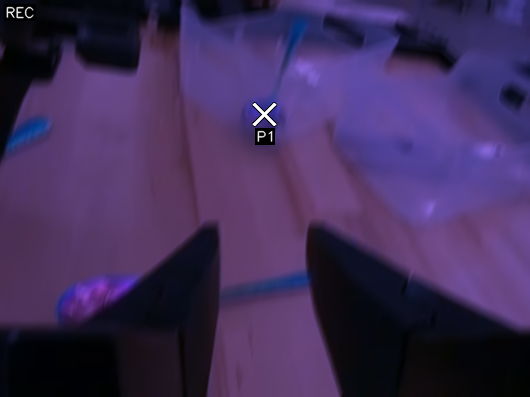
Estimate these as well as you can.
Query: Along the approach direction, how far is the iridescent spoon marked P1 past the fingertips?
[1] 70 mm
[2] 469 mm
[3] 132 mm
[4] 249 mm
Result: [4] 249 mm
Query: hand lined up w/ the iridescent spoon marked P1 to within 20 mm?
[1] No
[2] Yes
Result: [1] No
